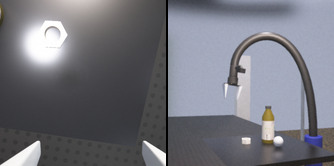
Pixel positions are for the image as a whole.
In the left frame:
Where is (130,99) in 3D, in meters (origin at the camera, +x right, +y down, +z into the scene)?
(0.082, 0.028, 0.345)

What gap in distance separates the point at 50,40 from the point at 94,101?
4.90 inches

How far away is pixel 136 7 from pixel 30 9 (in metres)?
0.17

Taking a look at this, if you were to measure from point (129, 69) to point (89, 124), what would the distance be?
0.12 meters

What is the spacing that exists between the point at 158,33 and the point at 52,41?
0.583ft

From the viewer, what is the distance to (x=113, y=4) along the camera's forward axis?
0.32 m

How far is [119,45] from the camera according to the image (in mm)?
331

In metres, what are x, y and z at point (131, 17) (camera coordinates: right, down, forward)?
(0.079, -0.107, 0.326)

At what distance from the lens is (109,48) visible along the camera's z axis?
330 mm

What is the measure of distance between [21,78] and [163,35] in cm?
24.5

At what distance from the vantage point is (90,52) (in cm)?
32.8

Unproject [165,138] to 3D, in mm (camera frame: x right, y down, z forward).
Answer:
(149, 101, 362)

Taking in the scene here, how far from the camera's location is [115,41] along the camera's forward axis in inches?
12.95

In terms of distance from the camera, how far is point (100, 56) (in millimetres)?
330

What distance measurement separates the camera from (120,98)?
343 millimetres

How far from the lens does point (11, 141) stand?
33.6 centimetres

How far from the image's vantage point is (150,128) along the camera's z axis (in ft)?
1.17
